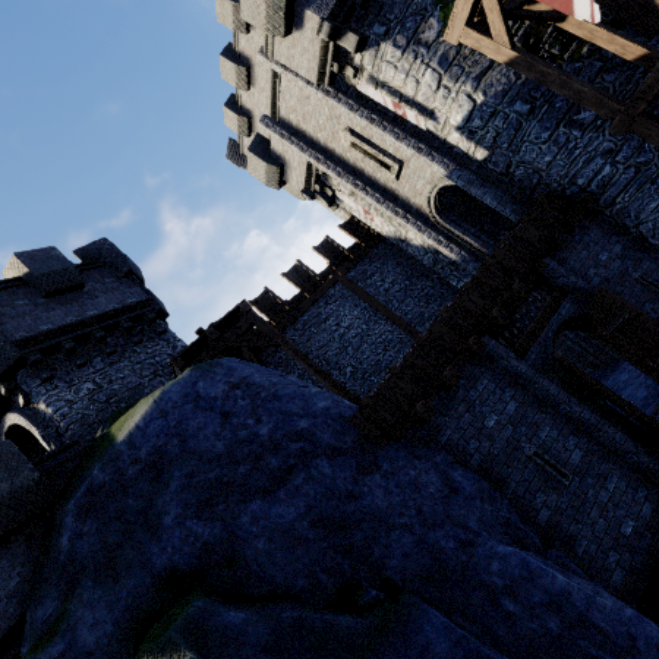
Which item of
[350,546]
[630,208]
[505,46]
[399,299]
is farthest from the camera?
[399,299]

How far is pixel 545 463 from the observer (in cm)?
959

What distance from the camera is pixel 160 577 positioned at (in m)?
7.70

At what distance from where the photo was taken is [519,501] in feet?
30.2

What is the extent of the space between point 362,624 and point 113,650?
3.83 metres

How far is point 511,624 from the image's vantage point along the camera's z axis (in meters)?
6.61

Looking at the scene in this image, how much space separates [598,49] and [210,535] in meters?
14.7

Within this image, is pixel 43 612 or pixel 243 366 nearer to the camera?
pixel 43 612

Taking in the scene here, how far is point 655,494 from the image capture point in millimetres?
9647

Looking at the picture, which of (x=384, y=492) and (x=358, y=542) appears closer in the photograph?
(x=358, y=542)

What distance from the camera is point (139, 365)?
1438cm

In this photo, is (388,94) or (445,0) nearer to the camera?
(445,0)

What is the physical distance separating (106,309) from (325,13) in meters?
11.6

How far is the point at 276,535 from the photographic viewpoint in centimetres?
779

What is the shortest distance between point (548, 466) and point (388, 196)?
1149 cm

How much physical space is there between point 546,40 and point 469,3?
3620 mm

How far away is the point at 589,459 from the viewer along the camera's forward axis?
32.2 feet

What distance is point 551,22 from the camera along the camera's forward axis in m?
11.8

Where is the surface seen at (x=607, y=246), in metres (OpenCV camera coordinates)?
(7.33, -2.23, 12.75)

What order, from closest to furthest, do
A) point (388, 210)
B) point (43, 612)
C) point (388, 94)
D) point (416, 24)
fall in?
point (43, 612) → point (416, 24) → point (388, 94) → point (388, 210)

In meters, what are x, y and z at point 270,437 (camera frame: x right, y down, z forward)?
(-1.18, 2.07, 9.15)

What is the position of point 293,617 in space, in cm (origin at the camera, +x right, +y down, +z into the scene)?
(-50, 382, 639)

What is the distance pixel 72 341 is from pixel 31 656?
8260mm
